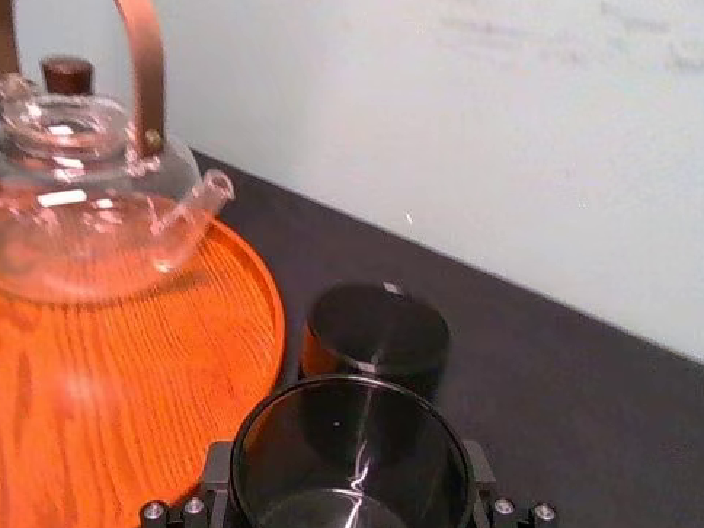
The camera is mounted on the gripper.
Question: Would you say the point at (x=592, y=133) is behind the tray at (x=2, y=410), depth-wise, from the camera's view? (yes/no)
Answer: yes

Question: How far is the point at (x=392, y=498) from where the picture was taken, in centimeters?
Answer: approximately 19.1 cm

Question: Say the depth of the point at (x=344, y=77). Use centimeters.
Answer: approximately 46.5 cm

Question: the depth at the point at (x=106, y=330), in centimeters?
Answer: approximately 31.1 cm

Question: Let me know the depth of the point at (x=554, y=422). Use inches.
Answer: approximately 12.2 in

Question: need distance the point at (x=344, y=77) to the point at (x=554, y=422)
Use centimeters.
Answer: approximately 30.4 cm

